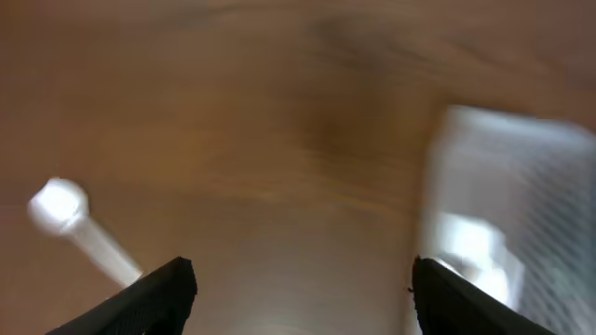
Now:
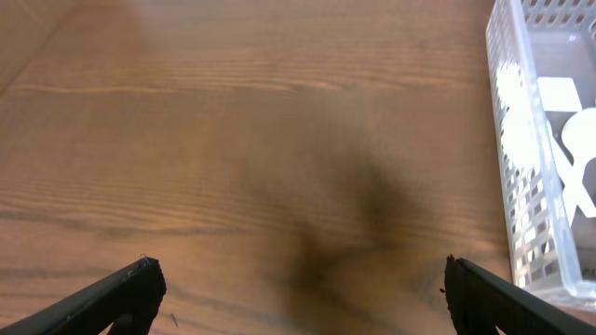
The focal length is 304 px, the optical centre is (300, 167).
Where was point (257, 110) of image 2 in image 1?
[217, 215]
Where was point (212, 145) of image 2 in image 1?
[171, 251]
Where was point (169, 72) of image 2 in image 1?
[128, 139]
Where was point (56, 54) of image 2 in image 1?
out of view
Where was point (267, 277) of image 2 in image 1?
out of view
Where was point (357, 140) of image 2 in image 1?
[305, 272]
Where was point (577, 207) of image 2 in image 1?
out of view
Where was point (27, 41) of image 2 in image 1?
out of view
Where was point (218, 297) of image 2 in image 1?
out of view
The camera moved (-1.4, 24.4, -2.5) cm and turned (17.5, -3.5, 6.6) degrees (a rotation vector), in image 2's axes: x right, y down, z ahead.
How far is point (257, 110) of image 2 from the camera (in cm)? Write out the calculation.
In image 1: (217, 215)
Lens distortion: small
Without the rotation = (217, 215) rotated by (-17.5, 3.5, -6.6) degrees = (241, 326)
Shift in y = 326 - 110 = 216 px
Pixels from centre = 326 - 167 = 159 px
Depth = (focal length * move down - pixels from centre * move ahead) / shift = (304 * 24.4 - 159 * (-2.5)) / 216 = (7417.6 - (-397.5)) / 216 = 7815.1 / 216 = 36.2 cm
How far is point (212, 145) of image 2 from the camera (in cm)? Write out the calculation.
In image 1: (171, 251)
Lens distortion: small
Without the rotation = (171, 251) rotated by (-17.5, 3.5, -6.6) degrees = (192, 376)
Shift in y = 376 - 145 = 231 px
Pixels from centre = 376 - 167 = 209 px
Depth = (focal length * move down - pixels from centre * move ahead) / shift = (304 * 24.4 - 209 * (-2.5)) / 231 = (7417.6 - (-522.5)) / 231 = 7940.1 / 231 = 34.4 cm
